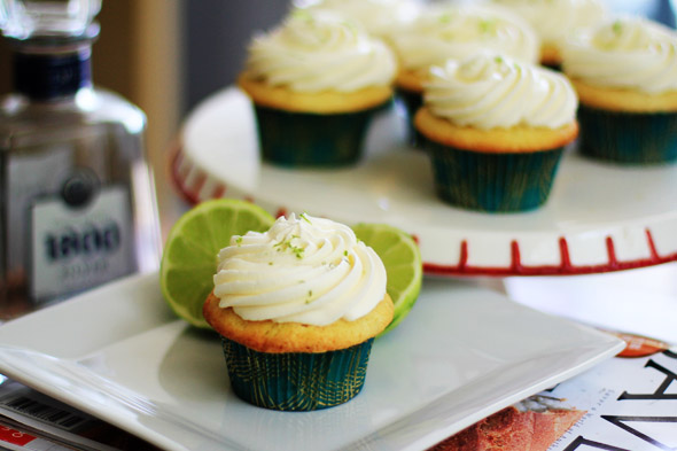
- Check whether the cupcake at (297, 313) measures more than 3 cm from side to side. (Y/N)
- Y
- Tell me the distance between the bottle neck at (52, 72) and the lime slice at (203, 251).
- 14.3 cm
- Whats the length of the cupcake frosting swirl at (301, 273)
- 6.2 cm
- what is distance of the lime slice at (203, 251) to the camera
- 54.6 cm
